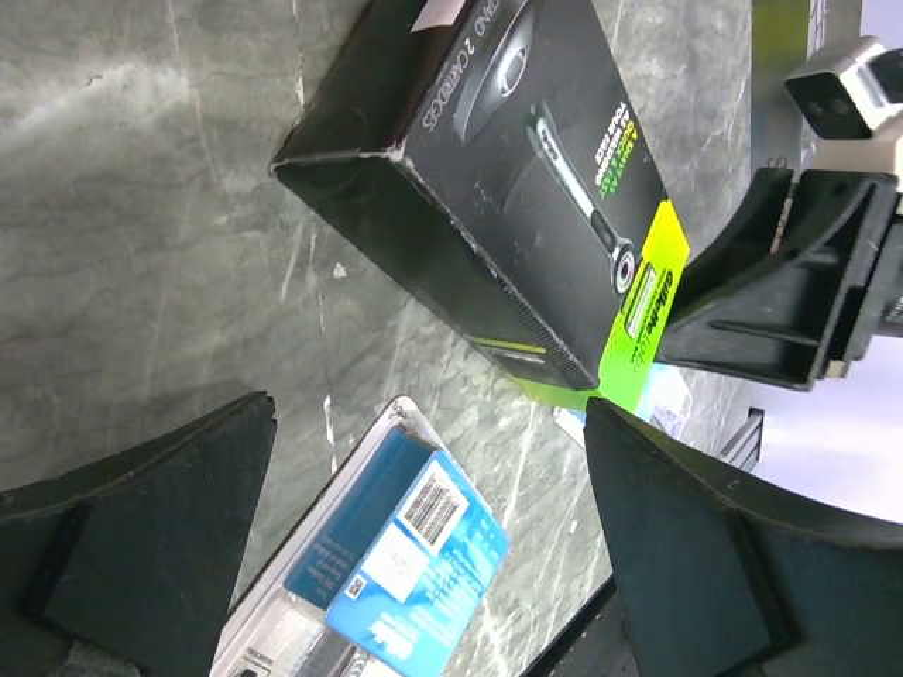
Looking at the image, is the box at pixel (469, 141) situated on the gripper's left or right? Should be right.
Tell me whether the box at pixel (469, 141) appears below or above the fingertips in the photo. In the photo, the box at pixel (469, 141) is above the fingertips.
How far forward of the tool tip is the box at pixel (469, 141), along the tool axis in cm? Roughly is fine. About 5cm along the axis.
